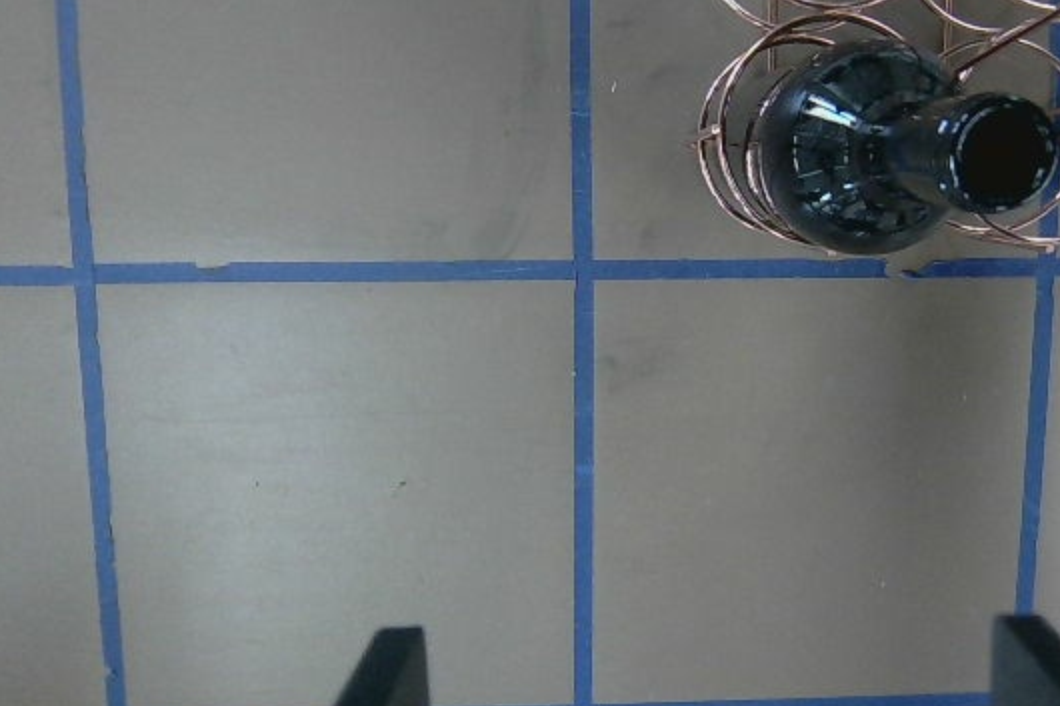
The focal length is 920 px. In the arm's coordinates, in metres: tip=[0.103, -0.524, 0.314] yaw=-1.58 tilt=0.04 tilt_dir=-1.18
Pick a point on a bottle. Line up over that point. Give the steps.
Bottle: pixel (867, 141)
Where the gripper would land: (636, 367)
Error right in the picture ≈ 0.064 m
Error up in the picture ≈ 0.097 m
Picture right, in the arm's axes = (cos(yaw), sin(yaw)) = (cos(-1.58), sin(-1.58)) = (-0.009, -1.000)
Picture up, in the arm's axes = (-sin(yaw), cos(yaw)) = (1.000, -0.009)
Move = error right × picture right + error up × picture up = 0.064 × (-0.009, -1.000) + 0.097 × (1.000, -0.009) = (0.096, -0.065) m
Target = tip + move = (0.103, -0.524) + (0.096, -0.065) = (0.199, -0.589) m
Length of the move = √(0.096² + (-0.065)²) = 0.116 m
Lined up already (within 0.02 m)? 0.116 ≥ 0.02, so no
